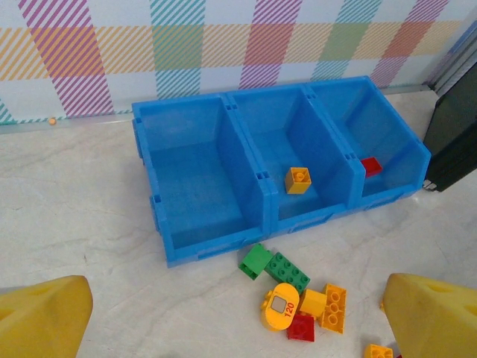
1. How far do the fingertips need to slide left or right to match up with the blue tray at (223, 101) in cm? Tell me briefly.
Should be 1.7 centimeters left.
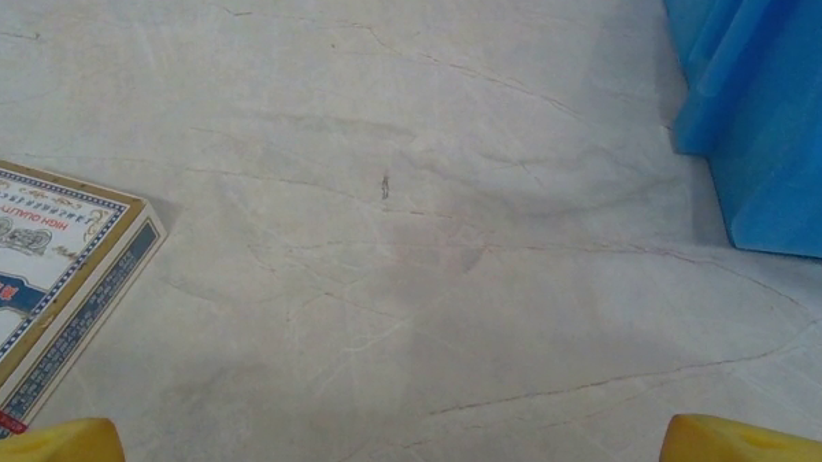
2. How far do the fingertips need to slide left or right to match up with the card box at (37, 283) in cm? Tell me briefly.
Should be 9.7 centimeters left.
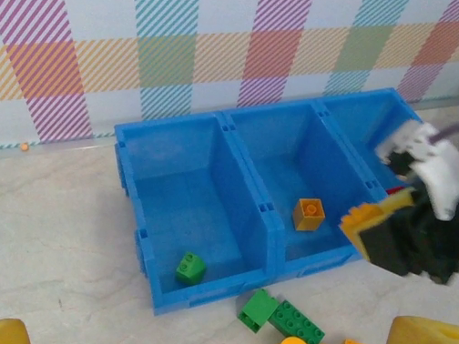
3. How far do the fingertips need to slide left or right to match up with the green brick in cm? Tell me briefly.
Should be 1.9 centimeters left.
